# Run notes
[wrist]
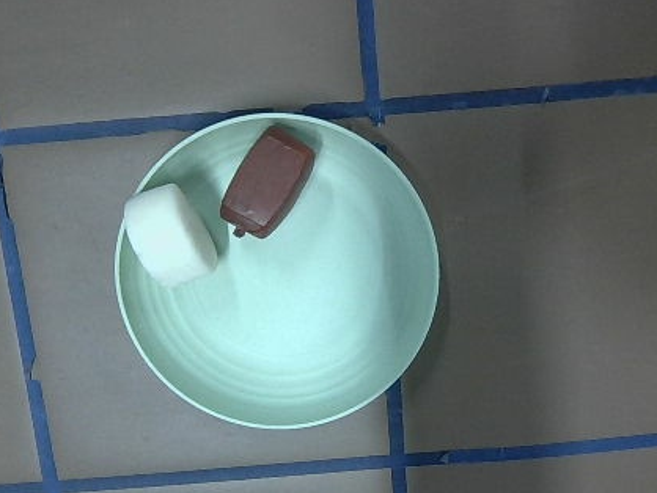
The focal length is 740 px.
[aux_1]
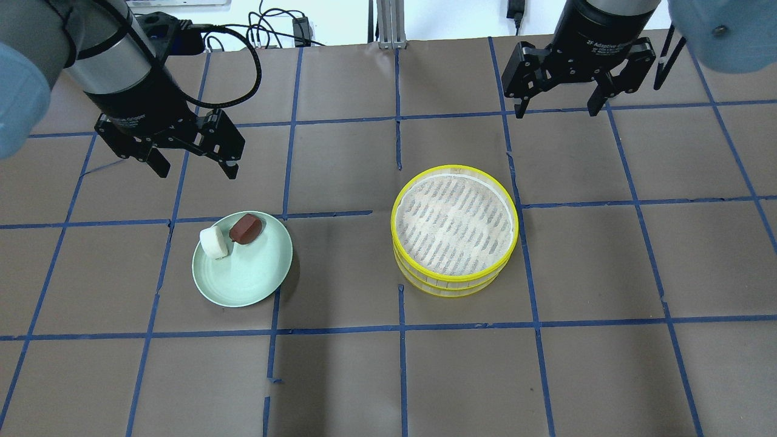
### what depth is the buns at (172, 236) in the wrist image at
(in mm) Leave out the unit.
421

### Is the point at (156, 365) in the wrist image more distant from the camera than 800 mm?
no

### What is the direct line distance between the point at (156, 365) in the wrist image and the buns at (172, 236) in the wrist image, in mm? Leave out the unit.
87

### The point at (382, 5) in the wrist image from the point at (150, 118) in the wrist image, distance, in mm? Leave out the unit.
155

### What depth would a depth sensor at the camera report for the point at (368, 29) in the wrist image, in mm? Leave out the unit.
439

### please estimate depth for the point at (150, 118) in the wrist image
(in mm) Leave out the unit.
456

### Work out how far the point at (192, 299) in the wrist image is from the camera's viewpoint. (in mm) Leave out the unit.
470

